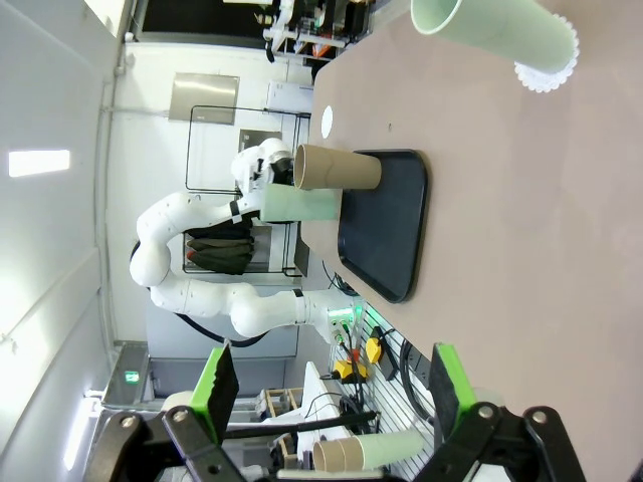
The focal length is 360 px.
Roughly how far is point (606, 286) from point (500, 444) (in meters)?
0.267

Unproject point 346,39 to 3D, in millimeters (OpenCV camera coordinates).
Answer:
(200, -1905, 2852)

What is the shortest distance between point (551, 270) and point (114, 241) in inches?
185.36

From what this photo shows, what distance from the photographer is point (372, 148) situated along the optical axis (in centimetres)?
73.4

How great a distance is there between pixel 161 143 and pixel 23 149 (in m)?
2.125

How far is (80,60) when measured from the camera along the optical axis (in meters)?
2.507

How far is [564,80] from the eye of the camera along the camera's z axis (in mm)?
285

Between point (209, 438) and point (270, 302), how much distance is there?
990 mm

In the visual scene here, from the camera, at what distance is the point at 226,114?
4.040 meters

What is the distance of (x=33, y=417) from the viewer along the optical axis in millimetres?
1907

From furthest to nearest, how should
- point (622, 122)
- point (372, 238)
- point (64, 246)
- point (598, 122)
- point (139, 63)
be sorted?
1. point (139, 63)
2. point (64, 246)
3. point (372, 238)
4. point (598, 122)
5. point (622, 122)

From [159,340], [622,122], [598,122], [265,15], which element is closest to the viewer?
[622,122]

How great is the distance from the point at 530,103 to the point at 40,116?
10.133ft

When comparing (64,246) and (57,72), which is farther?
(64,246)

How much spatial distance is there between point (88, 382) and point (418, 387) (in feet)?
12.840

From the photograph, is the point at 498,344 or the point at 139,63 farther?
the point at 139,63

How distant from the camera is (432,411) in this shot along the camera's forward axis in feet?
2.407

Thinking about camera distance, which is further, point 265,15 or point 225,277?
point 225,277

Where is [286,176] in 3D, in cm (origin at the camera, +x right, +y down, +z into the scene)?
(-9.2, -19.3, 89.1)

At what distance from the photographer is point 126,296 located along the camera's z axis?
13.989 ft

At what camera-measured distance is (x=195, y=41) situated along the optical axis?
3736 millimetres

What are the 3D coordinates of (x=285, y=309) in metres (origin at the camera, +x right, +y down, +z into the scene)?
(-0.113, 0.168, 1.081)

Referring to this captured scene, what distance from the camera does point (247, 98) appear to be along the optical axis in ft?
13.313
